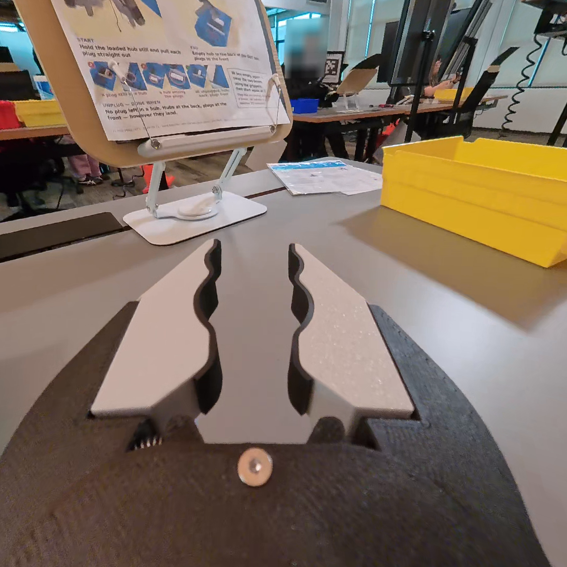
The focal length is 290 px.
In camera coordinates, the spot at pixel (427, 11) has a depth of 104.4 centimeters.
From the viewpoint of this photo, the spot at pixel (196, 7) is 35.6 centimeters away.
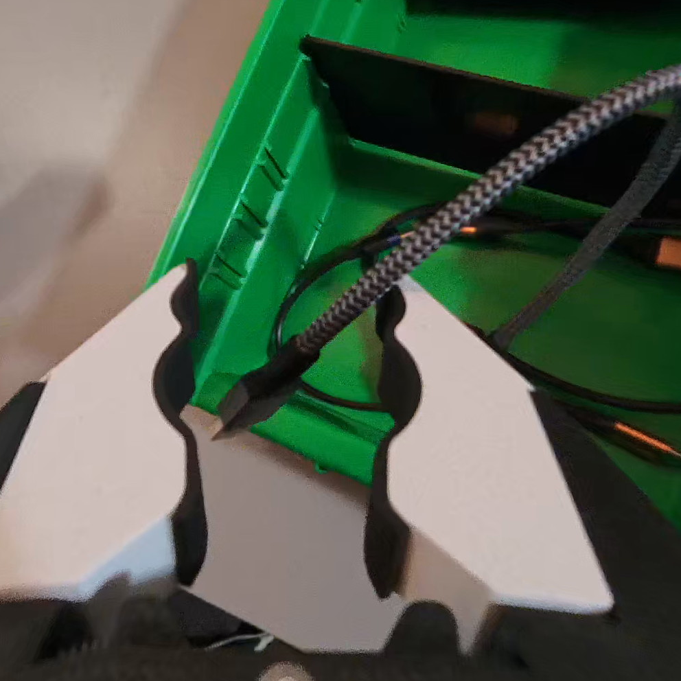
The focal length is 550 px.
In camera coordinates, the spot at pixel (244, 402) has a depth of 14.4 centimeters.
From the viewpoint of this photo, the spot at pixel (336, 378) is 26.9 centimeters away.
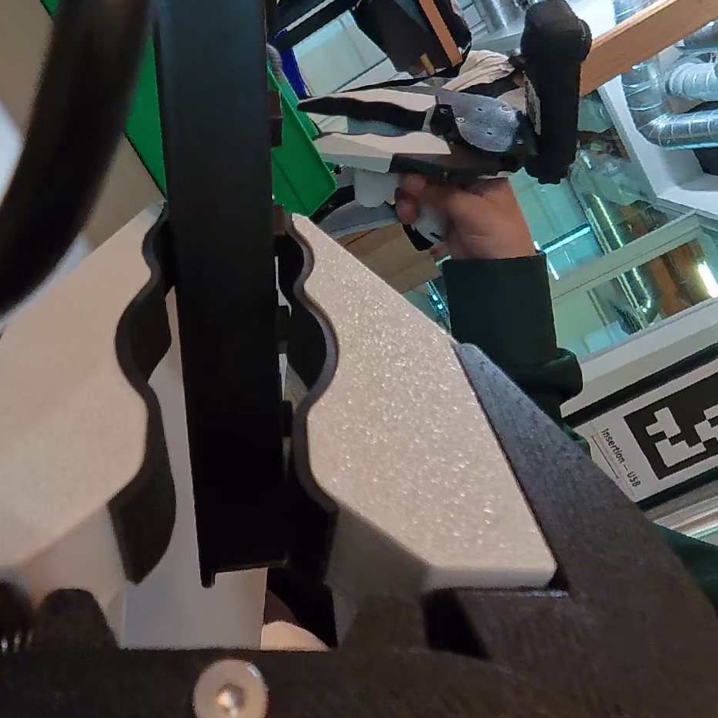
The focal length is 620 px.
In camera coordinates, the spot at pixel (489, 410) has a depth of 8.9 centimeters.
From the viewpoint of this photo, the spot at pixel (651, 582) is 7.3 centimeters away.
